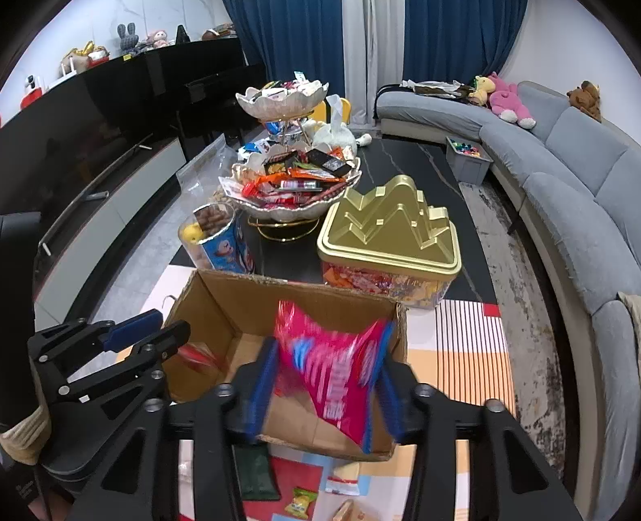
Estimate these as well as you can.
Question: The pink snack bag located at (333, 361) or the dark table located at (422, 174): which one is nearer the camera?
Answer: pink snack bag

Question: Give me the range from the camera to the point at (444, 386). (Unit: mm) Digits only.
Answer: 297

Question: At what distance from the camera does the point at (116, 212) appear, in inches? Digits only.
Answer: 38.8

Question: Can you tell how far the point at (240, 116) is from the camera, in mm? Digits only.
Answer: 1718

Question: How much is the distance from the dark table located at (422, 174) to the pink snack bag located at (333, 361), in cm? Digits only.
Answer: 73.3

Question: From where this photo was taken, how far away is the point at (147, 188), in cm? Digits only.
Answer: 118.9

